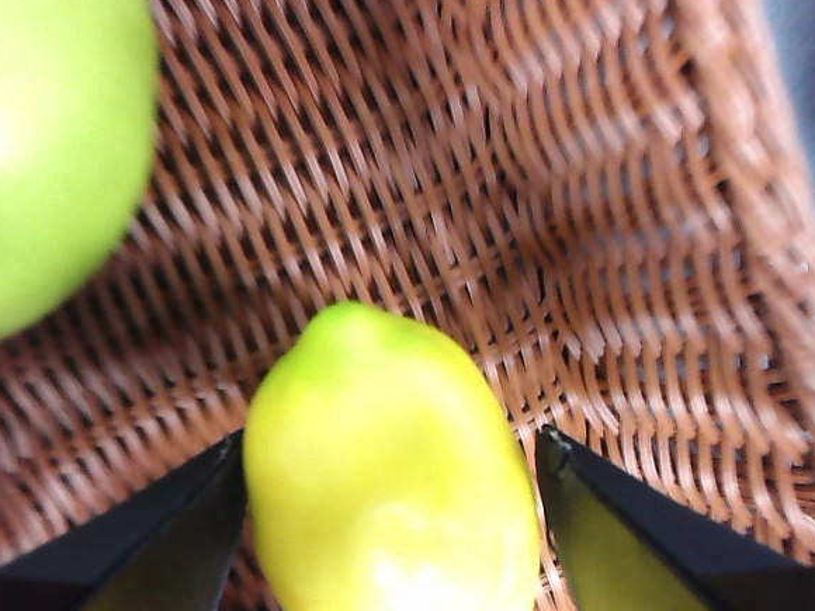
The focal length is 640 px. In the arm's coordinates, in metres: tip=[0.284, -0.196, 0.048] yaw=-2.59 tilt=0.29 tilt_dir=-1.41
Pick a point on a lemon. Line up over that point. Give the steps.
Lemon: pixel (385, 489)
Spot straight below the gripper: (395, 448)
Offset right in the picture ≈ -0.004 m
Offset up in the picture ≈ 0.000 m
Picture right, in the arm's axes = (cos(yaw), sin(yaw)) = (cos(-2.59), sin(-2.59)) = (-0.852, -0.524)
Picture up, in the arm's axes = (-sin(yaw), cos(yaw)) = (0.524, -0.852)
Move = offset right × picture right + offset up × picture up = -0.004 × (-0.852, -0.524) + 0.000 × (0.524, -0.852) = (0.003, 0.002) m
Target = tip + move = (0.284, -0.196) + (0.003, 0.002) = (0.287, -0.194) m
Length of the move = √(0.003² + 0.002²) = 0.004 m
Lined up to begin with (within 0.02 m)? 0.004 < 0.02, so yes
